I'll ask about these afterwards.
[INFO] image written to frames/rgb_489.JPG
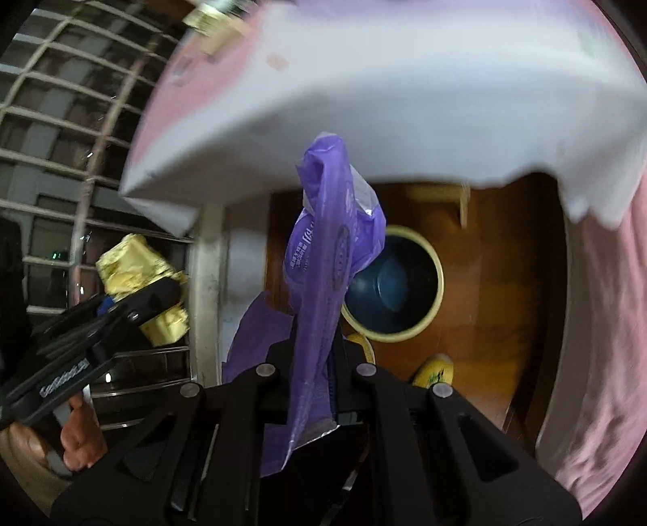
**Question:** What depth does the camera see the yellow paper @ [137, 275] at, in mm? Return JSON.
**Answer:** {"value_mm": 137}

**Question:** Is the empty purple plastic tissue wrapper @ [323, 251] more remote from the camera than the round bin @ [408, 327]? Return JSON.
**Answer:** {"value": false}

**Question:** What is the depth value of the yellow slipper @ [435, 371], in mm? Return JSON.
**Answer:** {"value_mm": 617}

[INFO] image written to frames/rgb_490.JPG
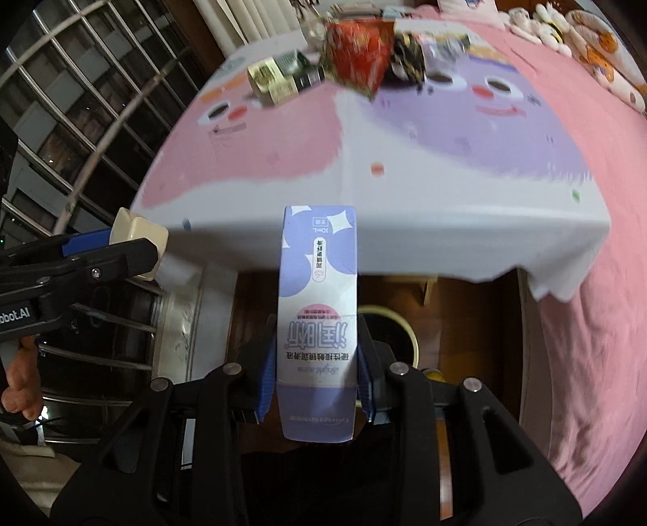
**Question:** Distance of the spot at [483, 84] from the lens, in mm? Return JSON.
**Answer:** {"value_mm": 237}

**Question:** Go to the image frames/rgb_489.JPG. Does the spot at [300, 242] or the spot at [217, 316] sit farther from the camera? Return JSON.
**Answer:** {"value": "spot at [217, 316]"}

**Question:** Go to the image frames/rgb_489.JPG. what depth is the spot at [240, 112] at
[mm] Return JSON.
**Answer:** {"value_mm": 178}

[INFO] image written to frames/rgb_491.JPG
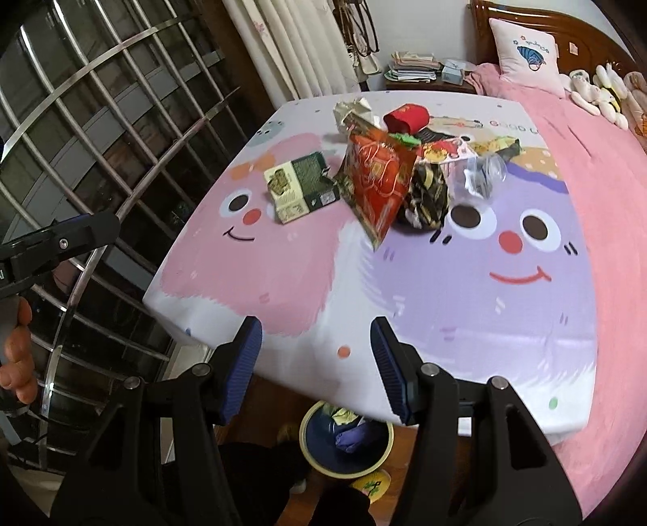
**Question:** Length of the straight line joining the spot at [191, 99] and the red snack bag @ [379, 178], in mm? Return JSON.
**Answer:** {"value_mm": 725}

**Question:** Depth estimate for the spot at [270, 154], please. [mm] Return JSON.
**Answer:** {"value_mm": 484}

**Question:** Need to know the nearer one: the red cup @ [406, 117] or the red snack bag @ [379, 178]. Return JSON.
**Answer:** {"value": "red snack bag"}

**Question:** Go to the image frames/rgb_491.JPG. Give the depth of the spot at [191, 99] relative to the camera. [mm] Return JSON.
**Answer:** {"value_mm": 615}

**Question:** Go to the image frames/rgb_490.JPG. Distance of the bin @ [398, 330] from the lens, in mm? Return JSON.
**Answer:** {"value_mm": 572}

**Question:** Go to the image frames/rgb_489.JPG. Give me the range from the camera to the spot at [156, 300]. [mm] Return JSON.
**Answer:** {"value_mm": 135}

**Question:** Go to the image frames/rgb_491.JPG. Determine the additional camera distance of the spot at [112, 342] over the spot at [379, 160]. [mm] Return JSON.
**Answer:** {"value_mm": 236}

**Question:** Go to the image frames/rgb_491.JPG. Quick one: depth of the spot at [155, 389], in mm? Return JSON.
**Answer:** {"value_mm": 64}

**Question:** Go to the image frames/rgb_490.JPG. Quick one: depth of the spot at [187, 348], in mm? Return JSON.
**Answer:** {"value_mm": 574}

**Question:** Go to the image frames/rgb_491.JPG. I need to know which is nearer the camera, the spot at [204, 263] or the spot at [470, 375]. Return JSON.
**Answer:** {"value": "spot at [470, 375]"}

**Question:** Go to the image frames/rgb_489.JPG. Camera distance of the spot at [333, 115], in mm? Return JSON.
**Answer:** {"value_mm": 143}

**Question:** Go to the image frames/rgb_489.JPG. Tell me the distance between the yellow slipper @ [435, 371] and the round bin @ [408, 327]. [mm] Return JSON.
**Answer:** {"value_mm": 248}

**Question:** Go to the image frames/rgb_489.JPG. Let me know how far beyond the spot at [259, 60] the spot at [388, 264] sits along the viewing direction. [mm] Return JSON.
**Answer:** {"value_mm": 550}

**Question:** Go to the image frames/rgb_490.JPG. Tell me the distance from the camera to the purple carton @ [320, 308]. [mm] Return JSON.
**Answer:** {"value_mm": 98}

